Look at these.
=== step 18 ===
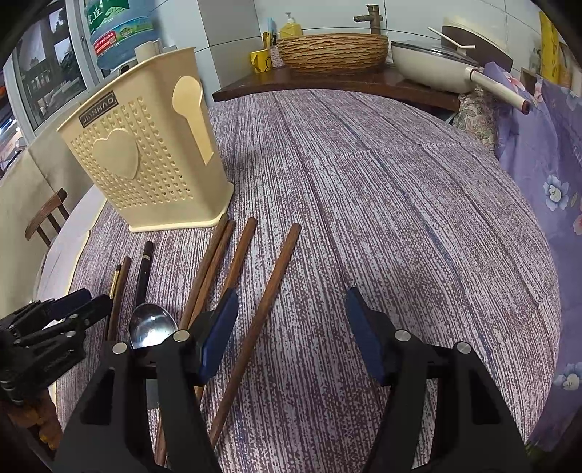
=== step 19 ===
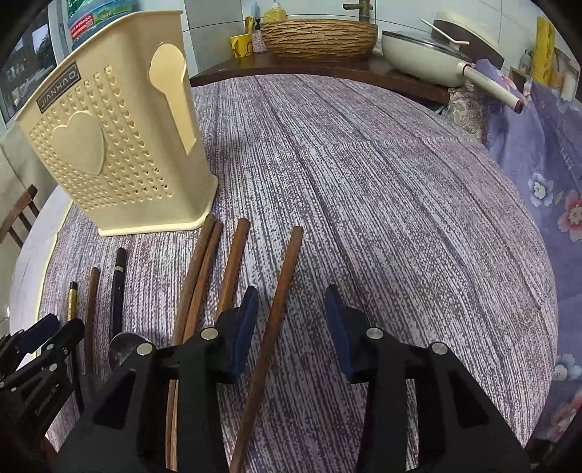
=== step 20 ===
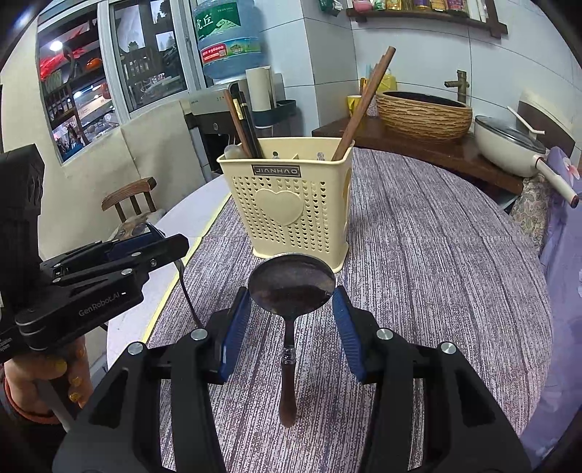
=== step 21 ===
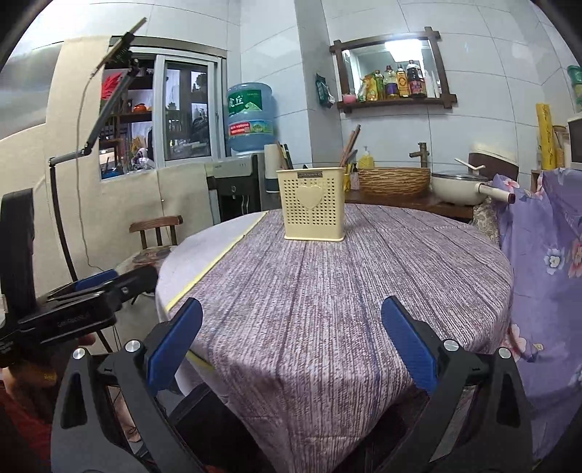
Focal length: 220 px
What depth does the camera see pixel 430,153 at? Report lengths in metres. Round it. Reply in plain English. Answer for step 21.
I'd say 1.07 meters.
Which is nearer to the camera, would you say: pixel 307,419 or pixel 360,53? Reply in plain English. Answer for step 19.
That would be pixel 307,419.
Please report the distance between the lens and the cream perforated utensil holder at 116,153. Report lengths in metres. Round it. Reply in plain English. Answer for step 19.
Estimated at 0.10 meters.
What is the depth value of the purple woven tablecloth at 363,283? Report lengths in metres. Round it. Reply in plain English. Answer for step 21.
Close to 0.30 meters.
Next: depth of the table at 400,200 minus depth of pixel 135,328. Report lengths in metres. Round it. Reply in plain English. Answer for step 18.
The table at 400,200 is 0.07 meters farther back.
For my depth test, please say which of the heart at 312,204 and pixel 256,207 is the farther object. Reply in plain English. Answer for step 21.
Pixel 256,207 is further.
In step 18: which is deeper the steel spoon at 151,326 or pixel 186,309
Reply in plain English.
Pixel 186,309.
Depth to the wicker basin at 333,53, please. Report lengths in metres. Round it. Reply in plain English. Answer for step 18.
That's 0.46 meters.
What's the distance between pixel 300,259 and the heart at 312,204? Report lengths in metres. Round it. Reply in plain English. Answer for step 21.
About 0.13 meters, straight-line.
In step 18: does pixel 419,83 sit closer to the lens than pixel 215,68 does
yes
